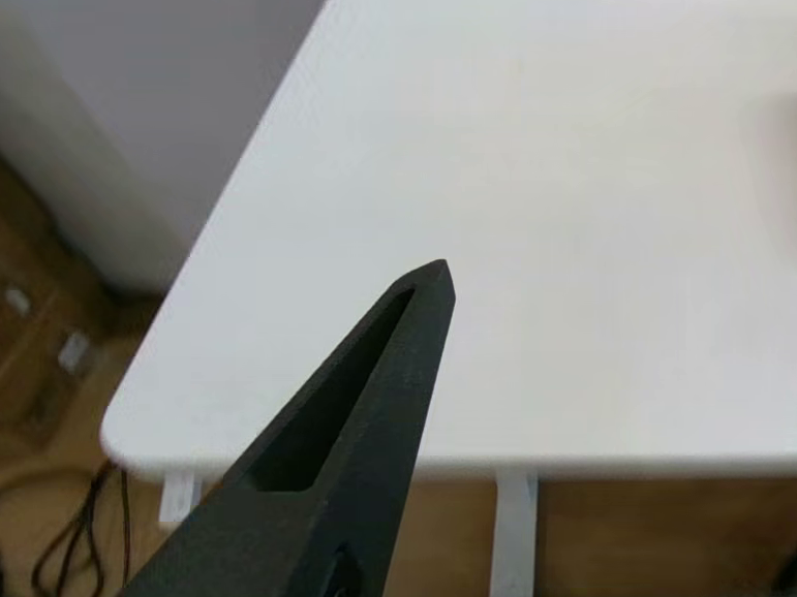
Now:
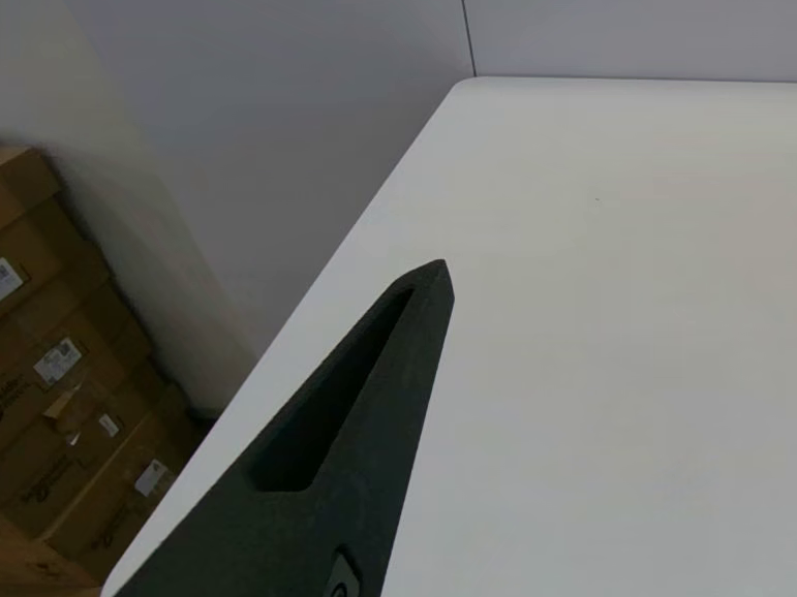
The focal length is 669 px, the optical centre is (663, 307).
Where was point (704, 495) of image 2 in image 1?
[619, 334]
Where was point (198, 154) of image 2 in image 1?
[71, 7]
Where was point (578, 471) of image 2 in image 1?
[511, 318]
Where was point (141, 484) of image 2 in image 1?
[64, 358]
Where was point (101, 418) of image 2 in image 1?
[9, 294]
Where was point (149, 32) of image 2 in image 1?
out of view
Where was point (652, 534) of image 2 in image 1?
[576, 366]
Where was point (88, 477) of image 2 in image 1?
[6, 353]
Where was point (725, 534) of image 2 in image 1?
[636, 364]
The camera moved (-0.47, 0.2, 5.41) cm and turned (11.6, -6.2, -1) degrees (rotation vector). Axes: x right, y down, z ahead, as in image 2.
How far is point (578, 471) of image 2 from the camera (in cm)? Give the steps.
Match in image 1: (511, 318)
Lens distortion: small
With the camera's turn undone = (511, 318) rotated by (-11.6, 6.2, 1) degrees = (582, 452)
Shift in y = 452 - 471 = -19 px
Pixels from centre = 452 - 307 = 145 px
Depth = (focal length * move down - pixels from centre * move ahead) / shift = (669 * 0.2 - 145 * 5.41) / (-19) = (133.8 - 784.45) / (-19) = -650.65 / (-19) = 34.2 cm
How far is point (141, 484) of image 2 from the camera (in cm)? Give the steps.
Match in image 1: (64, 358)
Lens distortion: too large to triangulate
Depth: about 96.4 cm
